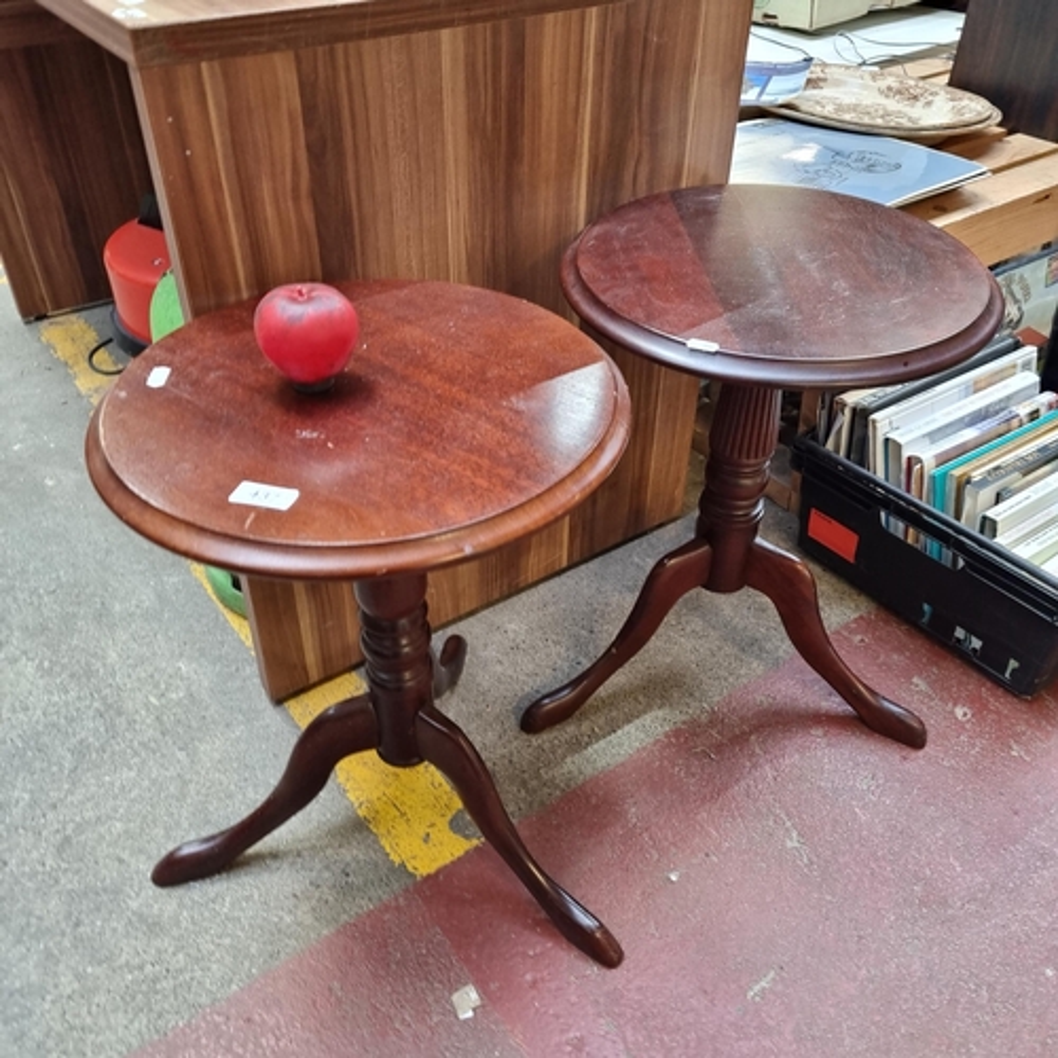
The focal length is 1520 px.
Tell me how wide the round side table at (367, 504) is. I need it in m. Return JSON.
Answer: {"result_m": 0.38}
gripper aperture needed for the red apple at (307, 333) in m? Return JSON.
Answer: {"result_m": 0.08}
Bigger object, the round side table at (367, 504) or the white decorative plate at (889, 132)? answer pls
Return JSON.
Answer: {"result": "round side table"}
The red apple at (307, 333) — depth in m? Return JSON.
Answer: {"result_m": 1.17}
